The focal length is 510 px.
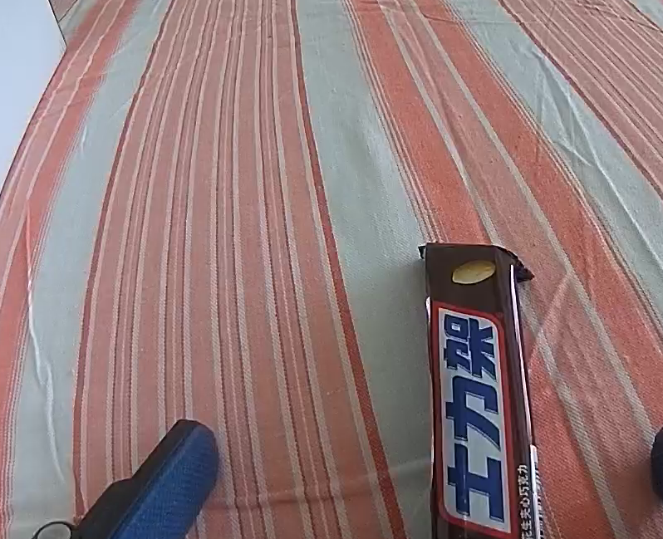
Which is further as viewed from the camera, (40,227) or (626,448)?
(40,227)

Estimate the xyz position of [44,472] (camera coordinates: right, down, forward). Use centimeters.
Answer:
(-8.4, 5.5, 12.0)

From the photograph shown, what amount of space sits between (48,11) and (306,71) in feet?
0.659

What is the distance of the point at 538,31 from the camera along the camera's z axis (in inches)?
8.48

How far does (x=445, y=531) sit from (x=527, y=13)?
0.246 metres

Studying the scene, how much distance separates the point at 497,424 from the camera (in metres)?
0.091

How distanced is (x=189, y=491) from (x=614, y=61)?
23.3 centimetres

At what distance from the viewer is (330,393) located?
122 millimetres

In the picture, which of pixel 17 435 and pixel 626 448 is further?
pixel 17 435

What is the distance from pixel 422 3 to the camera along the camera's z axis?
245mm

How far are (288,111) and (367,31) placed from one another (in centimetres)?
7.1

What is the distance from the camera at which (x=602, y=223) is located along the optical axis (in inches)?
5.51

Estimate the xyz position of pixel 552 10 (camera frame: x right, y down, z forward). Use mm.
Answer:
(112, -141, 229)

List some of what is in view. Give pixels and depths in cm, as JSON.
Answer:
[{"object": "dark brown chocolate bar wrapper", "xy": [483, 456], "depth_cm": 8.8}, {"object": "striped orange-and-grey tablecloth", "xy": [591, 82], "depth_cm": 18.5}]

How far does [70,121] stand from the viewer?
228 mm

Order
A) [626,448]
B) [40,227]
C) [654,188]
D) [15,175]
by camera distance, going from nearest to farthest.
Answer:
[626,448] < [654,188] < [40,227] < [15,175]

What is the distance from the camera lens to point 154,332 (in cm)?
14.2

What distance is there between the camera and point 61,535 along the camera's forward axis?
0.070 meters
